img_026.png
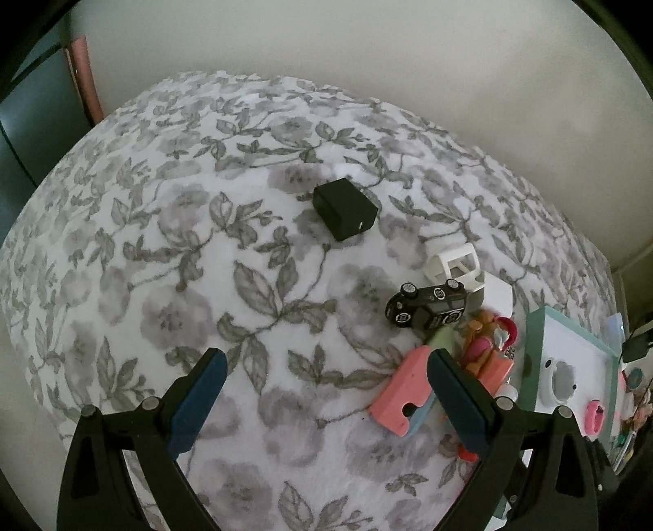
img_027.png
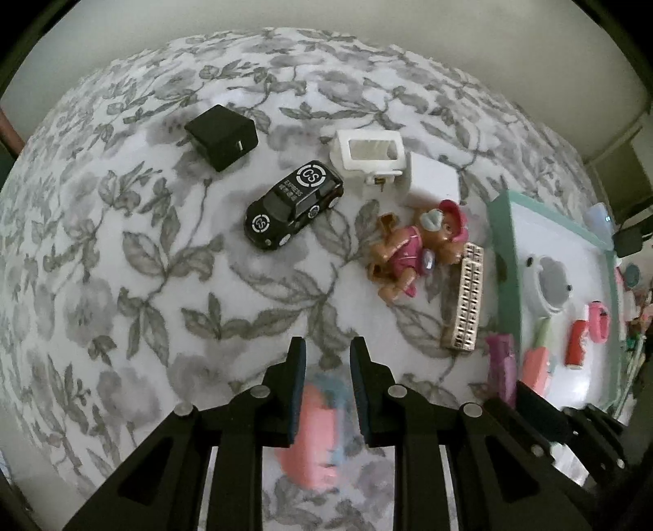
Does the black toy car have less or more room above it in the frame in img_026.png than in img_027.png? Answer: More
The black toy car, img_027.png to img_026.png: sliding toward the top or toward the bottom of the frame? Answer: Toward the bottom
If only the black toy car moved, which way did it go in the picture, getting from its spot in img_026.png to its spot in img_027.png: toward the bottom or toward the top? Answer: Toward the top
